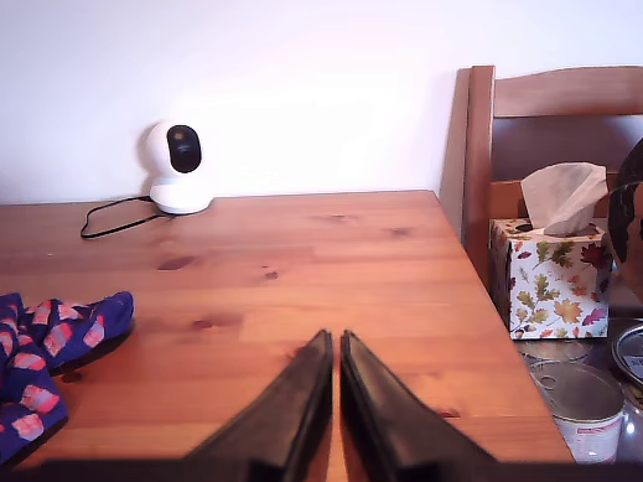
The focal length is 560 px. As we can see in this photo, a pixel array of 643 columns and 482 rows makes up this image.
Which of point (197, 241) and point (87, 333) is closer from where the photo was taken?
point (87, 333)

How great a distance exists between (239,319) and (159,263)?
0.194 meters

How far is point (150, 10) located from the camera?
79.9 cm

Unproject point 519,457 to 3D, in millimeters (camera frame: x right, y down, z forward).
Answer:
(127, 139, 367)

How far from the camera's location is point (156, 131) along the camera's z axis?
2.634 feet

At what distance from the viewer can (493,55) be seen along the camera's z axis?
0.808m

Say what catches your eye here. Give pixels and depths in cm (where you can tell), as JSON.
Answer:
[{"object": "tissue box", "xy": [549, 275], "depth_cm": 71.3}, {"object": "socks", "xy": [9, 369]}]

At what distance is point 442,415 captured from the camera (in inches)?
16.13

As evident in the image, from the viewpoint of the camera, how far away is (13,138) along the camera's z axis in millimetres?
885

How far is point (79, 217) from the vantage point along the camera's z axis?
89.6cm

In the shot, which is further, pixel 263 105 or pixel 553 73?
pixel 263 105

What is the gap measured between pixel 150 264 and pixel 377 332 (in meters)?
0.324

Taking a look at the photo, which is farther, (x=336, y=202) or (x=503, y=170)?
(x=336, y=202)

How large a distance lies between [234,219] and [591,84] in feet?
1.784

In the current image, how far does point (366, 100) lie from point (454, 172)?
182 millimetres

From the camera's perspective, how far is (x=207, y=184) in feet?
2.899

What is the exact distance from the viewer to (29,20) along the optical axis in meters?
0.806

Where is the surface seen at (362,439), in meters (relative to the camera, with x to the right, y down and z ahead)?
(0.007, 0.033, 0.096)
